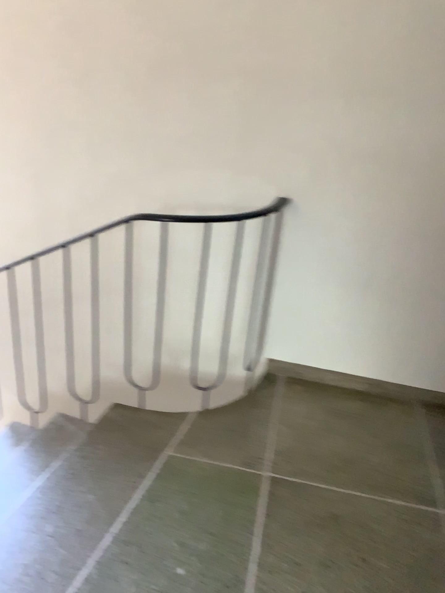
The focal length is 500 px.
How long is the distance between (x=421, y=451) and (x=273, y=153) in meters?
1.43

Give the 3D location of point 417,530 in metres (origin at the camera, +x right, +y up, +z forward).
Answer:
(0.70, -0.86, 1.77)

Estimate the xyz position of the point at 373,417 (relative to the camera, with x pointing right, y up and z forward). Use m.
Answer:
(0.71, -0.59, 2.31)

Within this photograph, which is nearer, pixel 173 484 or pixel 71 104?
pixel 173 484

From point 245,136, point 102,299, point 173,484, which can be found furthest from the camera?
point 102,299

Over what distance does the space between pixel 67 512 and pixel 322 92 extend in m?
1.85

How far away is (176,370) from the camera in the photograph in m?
2.72

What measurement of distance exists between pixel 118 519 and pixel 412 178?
5.67 feet

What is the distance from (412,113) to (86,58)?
1380 mm

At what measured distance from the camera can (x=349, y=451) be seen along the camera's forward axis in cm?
210

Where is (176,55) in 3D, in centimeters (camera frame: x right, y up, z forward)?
(-19, 97, 205)

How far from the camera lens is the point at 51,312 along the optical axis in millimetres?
2729

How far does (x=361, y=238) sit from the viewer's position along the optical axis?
87.3 inches

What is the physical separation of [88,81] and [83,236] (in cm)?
70

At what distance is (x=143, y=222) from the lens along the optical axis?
7.22ft

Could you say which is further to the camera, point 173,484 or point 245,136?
point 245,136

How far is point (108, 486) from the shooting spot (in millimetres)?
1839

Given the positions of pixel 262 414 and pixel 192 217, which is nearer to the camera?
pixel 192 217

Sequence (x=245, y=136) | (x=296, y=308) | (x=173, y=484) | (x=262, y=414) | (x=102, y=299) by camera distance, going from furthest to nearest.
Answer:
(x=102, y=299) > (x=296, y=308) > (x=262, y=414) > (x=245, y=136) > (x=173, y=484)

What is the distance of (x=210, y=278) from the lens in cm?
244

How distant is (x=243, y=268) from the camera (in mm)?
2385

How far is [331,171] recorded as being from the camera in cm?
212

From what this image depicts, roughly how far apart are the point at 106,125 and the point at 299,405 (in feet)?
5.15
